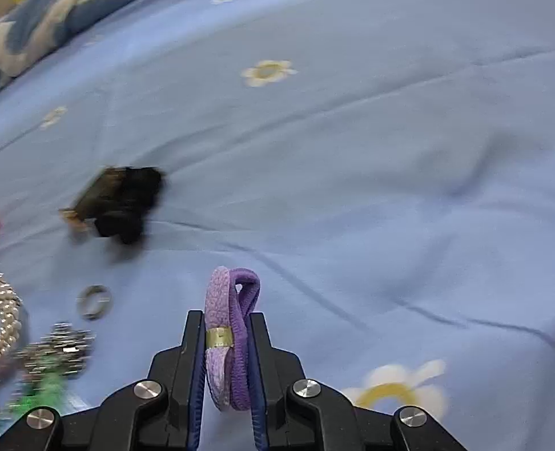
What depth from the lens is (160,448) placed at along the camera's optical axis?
0.058 metres

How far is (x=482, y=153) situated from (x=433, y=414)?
0.522 ft

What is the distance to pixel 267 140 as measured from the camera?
256 mm

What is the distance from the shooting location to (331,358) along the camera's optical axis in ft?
0.484

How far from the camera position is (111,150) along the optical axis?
1.020 ft

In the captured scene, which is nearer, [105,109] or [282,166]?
[282,166]

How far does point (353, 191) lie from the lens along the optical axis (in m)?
0.206

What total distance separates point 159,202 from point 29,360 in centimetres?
14.8

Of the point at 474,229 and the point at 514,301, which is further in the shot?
the point at 474,229

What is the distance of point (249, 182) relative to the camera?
0.233 meters

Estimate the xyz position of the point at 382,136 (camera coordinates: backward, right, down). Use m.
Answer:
(-0.227, 0.073, -0.059)

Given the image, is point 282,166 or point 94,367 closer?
point 94,367

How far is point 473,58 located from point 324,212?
21.9 centimetres

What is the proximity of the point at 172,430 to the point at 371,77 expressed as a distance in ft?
0.938

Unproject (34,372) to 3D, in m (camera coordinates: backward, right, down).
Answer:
(-0.165, -0.146, 0.092)

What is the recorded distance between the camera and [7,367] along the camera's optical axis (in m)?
0.183

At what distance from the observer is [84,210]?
234 millimetres
